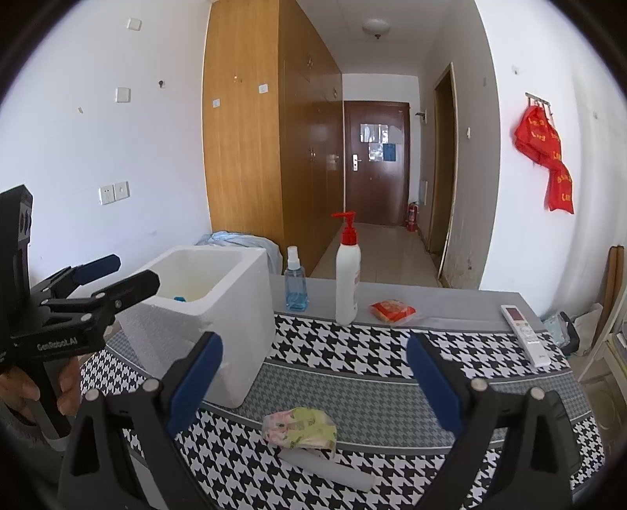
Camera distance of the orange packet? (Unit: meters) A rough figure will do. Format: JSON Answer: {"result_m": 0.43}
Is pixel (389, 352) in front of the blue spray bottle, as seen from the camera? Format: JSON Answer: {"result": true}
